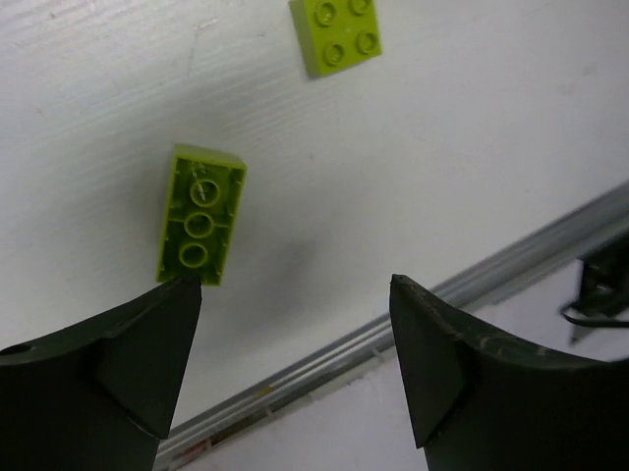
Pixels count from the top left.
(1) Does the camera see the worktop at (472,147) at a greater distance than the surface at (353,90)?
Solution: yes
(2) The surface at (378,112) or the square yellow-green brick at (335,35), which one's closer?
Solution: square yellow-green brick at (335,35)
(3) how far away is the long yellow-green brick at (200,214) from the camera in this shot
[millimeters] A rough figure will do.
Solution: 177
